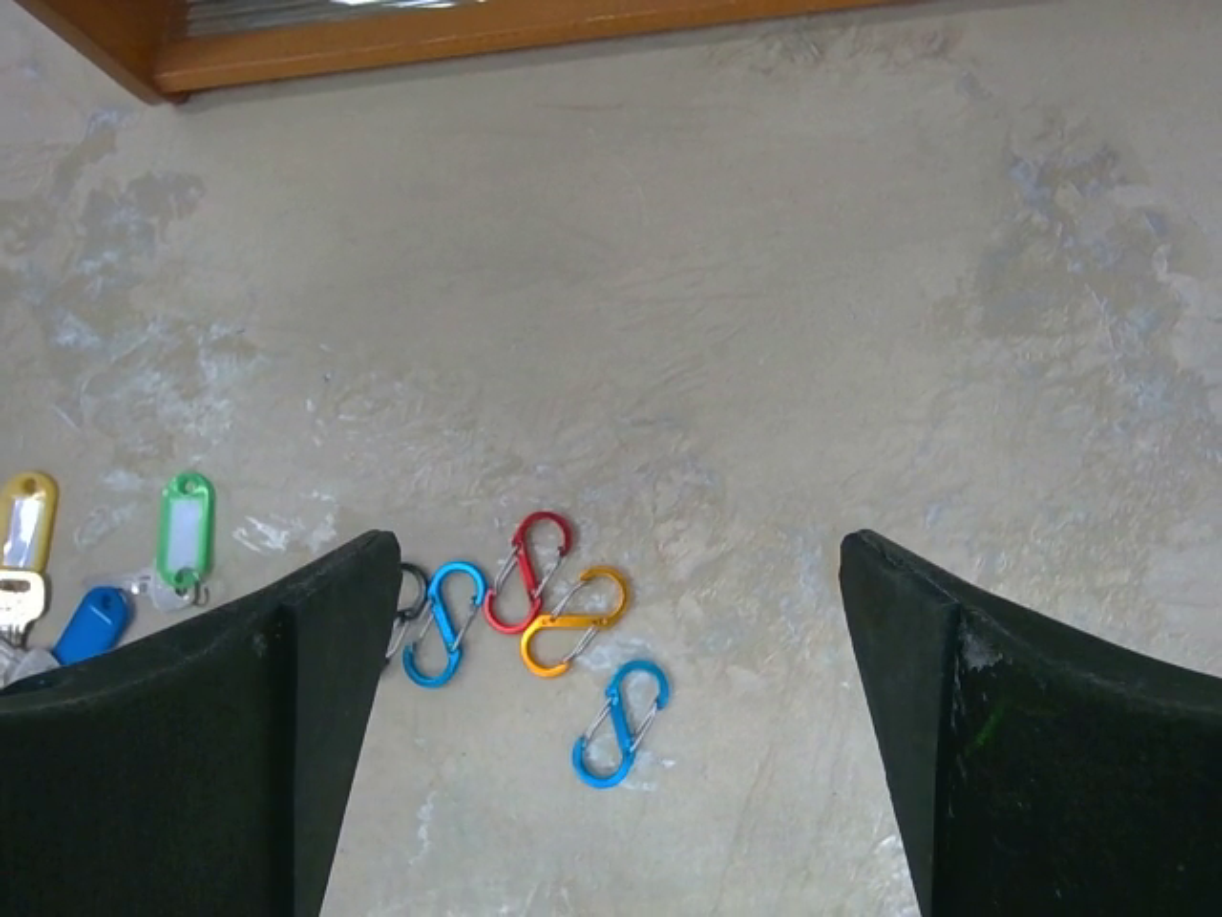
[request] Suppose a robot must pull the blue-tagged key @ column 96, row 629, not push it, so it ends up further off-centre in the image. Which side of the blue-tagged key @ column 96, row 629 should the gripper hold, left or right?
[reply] left
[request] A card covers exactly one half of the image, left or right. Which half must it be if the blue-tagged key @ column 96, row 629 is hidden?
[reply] left
